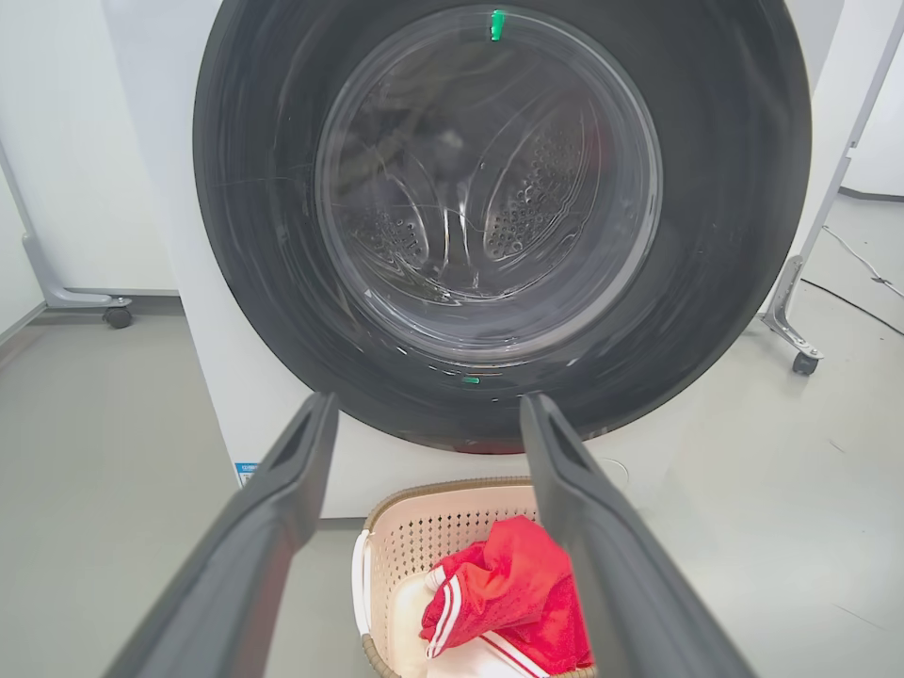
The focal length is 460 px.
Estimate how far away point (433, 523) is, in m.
0.542
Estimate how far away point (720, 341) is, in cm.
38.2
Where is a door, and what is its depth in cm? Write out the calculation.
Pixel: (259, 188)
Opposite edges: (204, 226), (797, 226)
Apparent span = 797 - 204 = 593 px
Physical span: about 45.9 cm
Distance = focal length * physical span / apparent span = 460 * 45.9 / 593 = 35.6 cm
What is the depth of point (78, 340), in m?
1.005
